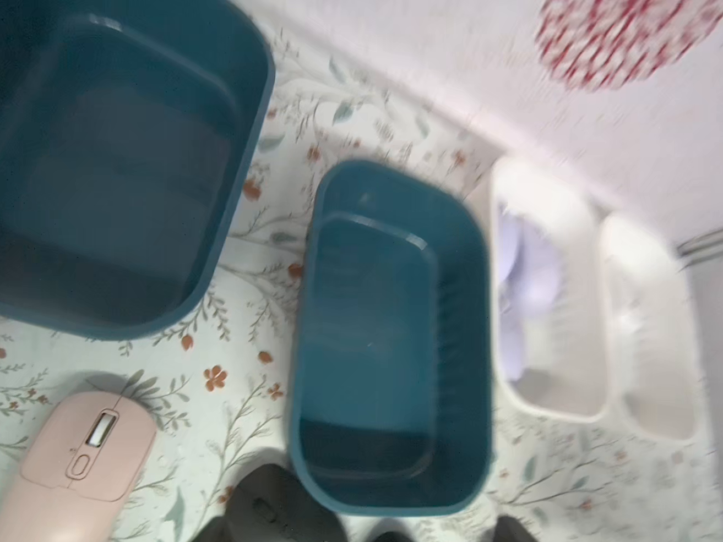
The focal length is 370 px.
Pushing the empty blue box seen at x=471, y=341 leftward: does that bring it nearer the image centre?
Yes

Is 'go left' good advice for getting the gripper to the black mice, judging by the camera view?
Yes

